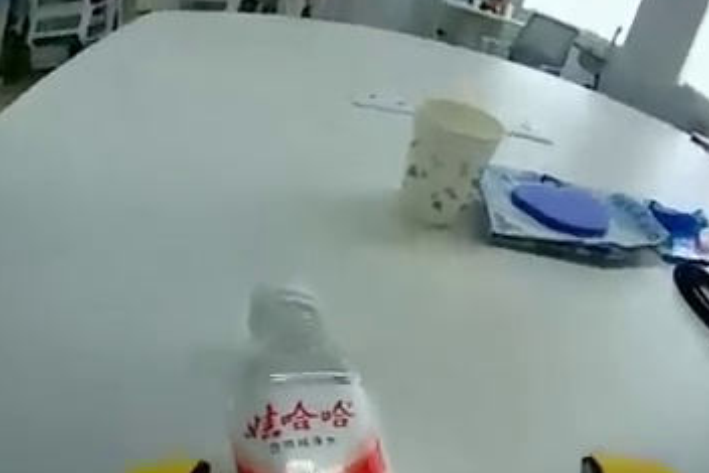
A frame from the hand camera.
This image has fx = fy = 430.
Q: How wide should I open the fingers to get around the paper cup?
A: 0.052m.
Q: Say which is more distant from the camera: the white table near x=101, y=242 or the thin white strip.
A: The thin white strip.
